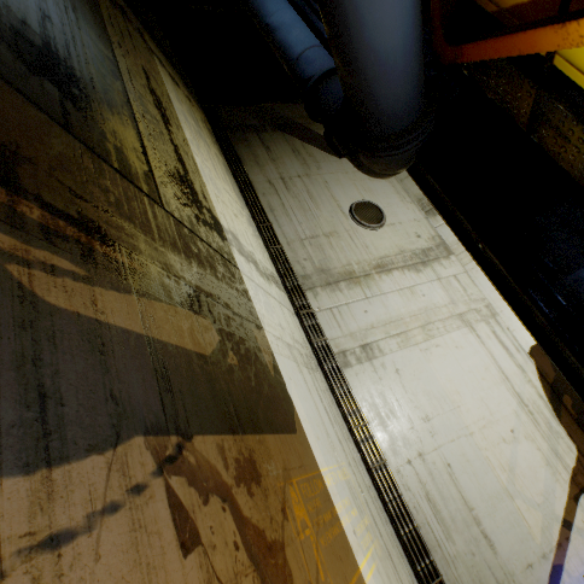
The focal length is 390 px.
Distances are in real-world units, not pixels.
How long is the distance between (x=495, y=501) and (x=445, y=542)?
3.42 feet

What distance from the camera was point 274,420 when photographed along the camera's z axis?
10.7 ft

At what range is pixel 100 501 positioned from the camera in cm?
140

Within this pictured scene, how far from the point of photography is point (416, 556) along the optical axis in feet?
16.2

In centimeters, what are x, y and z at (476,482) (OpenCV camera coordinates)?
(271, 279, 571)

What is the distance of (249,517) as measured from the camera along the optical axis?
219 cm

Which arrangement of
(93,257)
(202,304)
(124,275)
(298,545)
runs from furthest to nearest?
1. (202,304)
2. (298,545)
3. (124,275)
4. (93,257)

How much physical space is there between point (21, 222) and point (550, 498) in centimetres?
737

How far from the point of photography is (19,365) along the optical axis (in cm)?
137

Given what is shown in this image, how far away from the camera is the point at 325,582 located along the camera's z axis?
2.62m

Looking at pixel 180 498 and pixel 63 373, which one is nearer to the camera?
pixel 63 373

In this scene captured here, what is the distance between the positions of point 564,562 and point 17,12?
852 cm

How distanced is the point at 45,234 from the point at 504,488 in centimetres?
664

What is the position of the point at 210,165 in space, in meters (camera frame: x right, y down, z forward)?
(-1.36, -2.12, 6.42)

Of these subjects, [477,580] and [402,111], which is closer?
[402,111]

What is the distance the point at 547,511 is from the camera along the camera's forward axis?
18.7ft

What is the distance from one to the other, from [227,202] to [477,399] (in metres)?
5.27

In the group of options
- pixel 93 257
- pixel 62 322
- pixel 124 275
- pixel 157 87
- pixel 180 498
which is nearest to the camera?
pixel 62 322

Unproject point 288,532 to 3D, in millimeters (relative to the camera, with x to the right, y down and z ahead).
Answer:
(-17, 1535, 2514)

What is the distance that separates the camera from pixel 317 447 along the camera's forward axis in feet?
13.0

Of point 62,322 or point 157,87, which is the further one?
point 157,87

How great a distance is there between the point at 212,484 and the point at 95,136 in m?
2.55

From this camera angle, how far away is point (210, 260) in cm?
388
